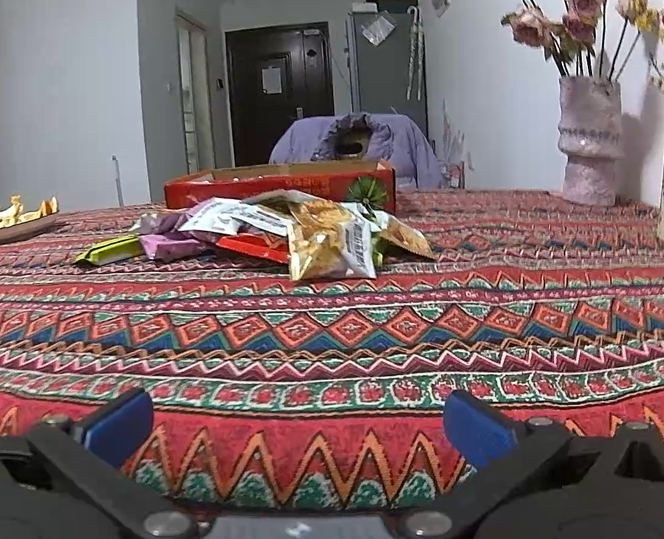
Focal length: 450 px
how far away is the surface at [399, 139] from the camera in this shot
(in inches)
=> Looks like 56.1 inches.
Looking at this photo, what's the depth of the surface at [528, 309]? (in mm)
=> Approximately 304 millimetres.
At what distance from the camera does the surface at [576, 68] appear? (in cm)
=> The surface at [576, 68] sits about 66.3 centimetres away.
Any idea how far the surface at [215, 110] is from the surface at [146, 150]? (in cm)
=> 183.1 centimetres or so.
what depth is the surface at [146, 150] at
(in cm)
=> Approximately 284.2 centimetres.
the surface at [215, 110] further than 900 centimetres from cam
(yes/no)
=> No.
